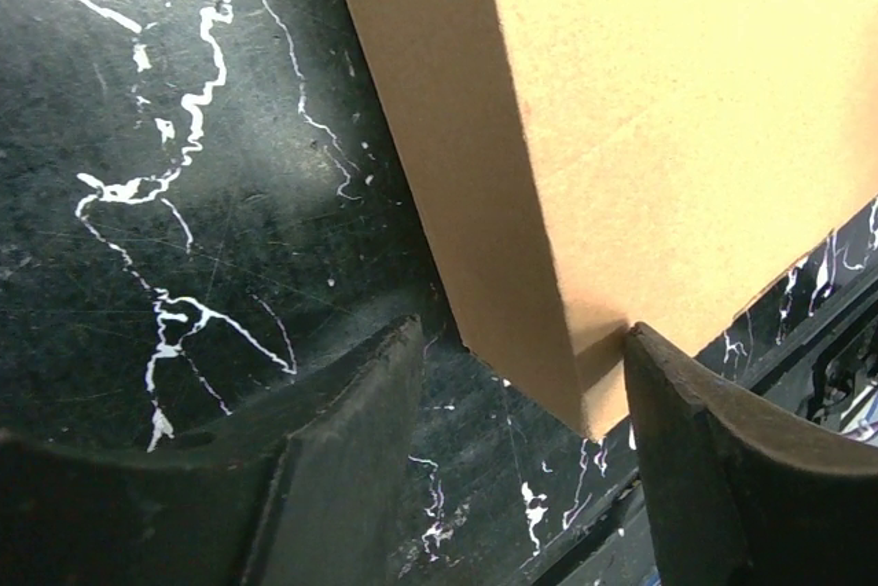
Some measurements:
fingertip-to-cardboard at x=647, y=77 distance (centimetres) = 6.7
